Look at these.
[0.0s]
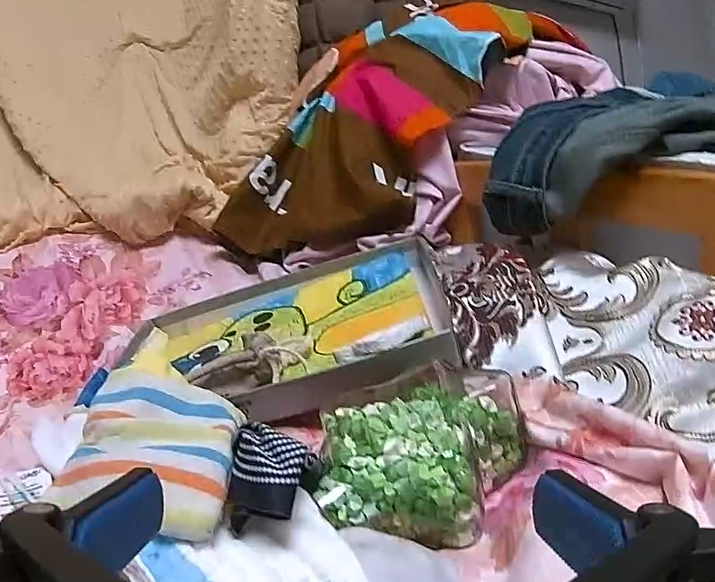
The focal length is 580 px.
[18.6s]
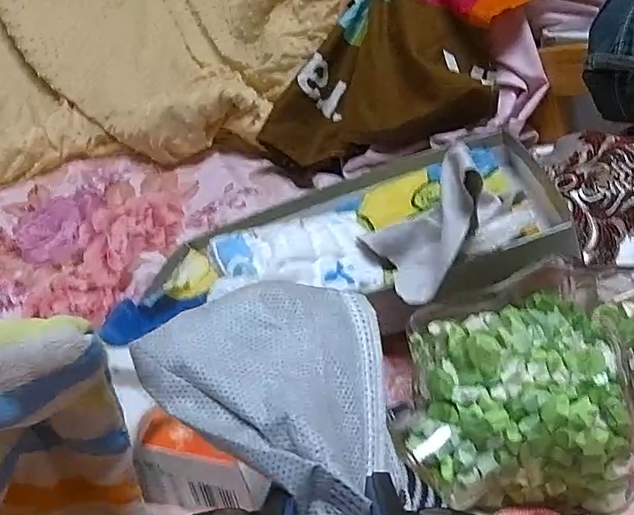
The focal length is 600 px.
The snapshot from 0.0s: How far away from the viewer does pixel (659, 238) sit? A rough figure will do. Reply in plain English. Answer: That's 20 inches.
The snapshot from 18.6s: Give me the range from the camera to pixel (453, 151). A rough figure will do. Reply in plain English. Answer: Roughly 13 inches from the viewpoint.
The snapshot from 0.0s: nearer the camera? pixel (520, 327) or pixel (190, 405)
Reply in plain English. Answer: Pixel (190, 405), it seems.
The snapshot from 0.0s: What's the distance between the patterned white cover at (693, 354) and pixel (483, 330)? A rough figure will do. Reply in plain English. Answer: Approximately 8 inches.
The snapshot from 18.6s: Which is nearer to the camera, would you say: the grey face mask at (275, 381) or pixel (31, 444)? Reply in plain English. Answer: The nearer one is the grey face mask at (275, 381).
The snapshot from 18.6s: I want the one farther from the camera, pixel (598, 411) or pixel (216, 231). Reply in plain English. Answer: It would be pixel (216, 231).
